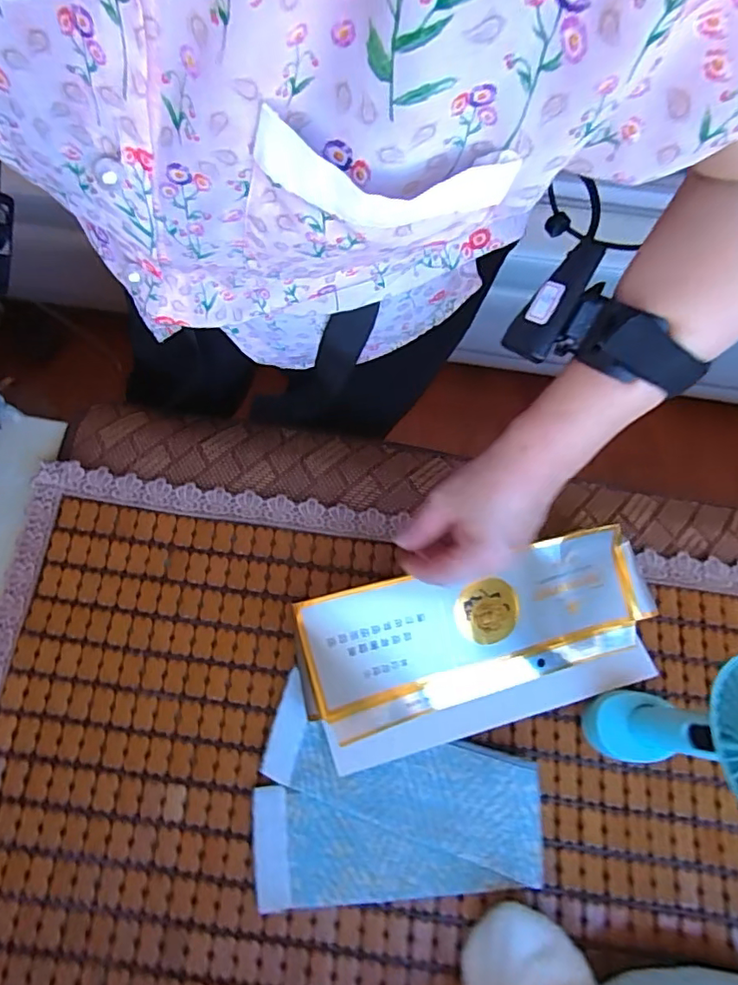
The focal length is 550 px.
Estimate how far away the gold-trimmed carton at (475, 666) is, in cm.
45.0
